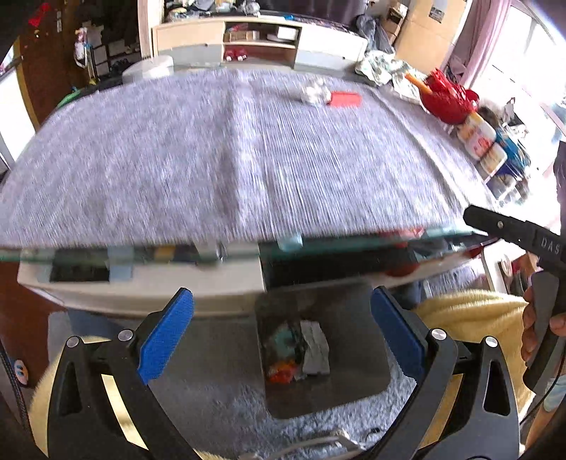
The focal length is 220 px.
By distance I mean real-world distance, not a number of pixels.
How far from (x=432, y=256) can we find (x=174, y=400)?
2.268 ft

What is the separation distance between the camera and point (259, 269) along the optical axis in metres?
0.325

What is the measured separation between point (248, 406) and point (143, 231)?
45.4 centimetres

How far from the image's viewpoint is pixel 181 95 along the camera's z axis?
27.8 centimetres

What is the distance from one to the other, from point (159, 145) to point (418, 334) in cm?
27.6

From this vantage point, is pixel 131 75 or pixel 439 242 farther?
pixel 131 75

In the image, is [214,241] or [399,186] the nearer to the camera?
[214,241]

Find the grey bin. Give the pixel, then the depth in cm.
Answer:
(354,389), 23.8 cm

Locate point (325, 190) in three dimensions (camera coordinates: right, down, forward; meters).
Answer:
(0.040, -0.036, 0.206)

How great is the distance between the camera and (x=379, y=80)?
1.195 meters

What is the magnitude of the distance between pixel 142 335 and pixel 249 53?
5.906 feet

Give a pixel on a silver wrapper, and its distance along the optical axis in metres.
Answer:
[315, 350], 0.418 metres

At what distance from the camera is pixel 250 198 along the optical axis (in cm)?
18.5

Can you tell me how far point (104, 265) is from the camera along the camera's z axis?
25.6 centimetres

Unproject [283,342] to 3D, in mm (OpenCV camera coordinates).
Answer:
(-1, 246, 423)

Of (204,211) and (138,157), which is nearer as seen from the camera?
(204,211)

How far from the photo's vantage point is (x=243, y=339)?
0.449 meters

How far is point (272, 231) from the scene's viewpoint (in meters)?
0.172

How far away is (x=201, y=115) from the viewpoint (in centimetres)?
24.8
